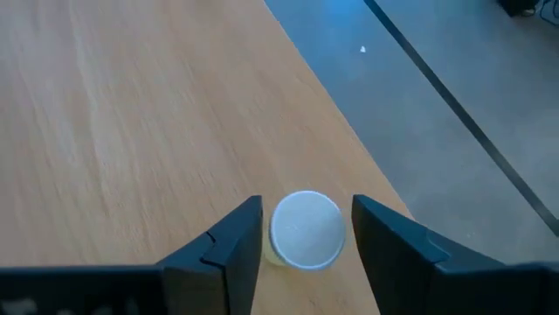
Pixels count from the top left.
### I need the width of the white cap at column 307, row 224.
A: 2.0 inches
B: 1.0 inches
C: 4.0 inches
B

